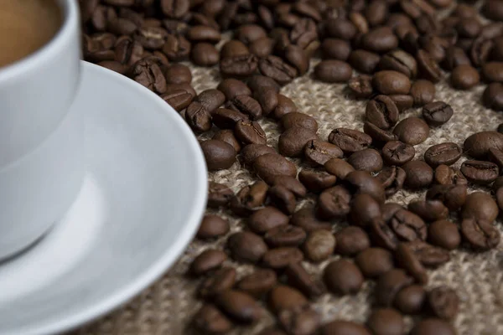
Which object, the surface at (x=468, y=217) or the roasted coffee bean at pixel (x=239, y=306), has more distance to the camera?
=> The surface at (x=468, y=217).
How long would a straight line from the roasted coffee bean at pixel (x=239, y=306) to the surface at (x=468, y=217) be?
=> 0.073 metres.
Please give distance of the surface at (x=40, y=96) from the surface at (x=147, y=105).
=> 0.052 metres.
